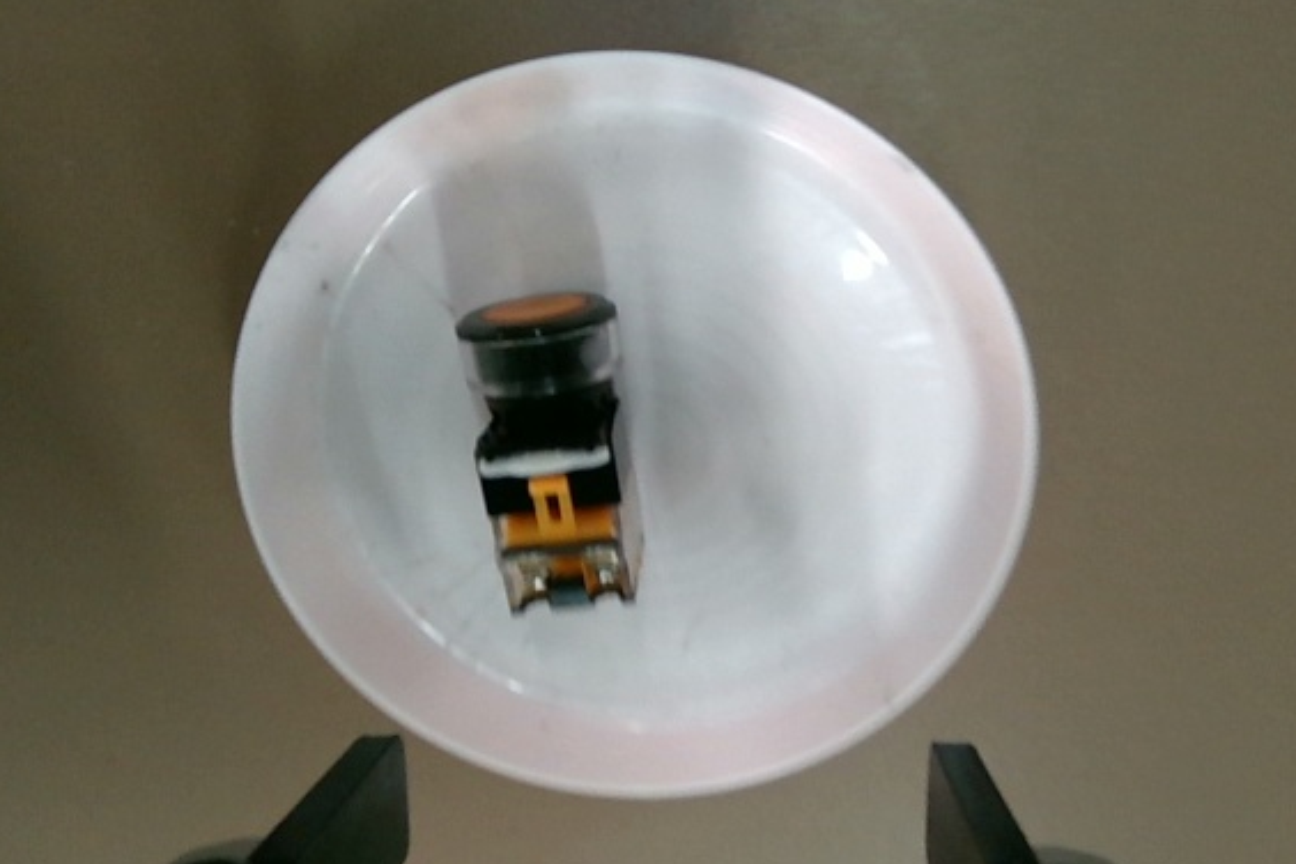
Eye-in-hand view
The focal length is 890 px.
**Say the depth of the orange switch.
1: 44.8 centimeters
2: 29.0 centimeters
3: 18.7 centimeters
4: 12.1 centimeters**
3

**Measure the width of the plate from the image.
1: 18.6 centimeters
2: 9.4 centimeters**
1

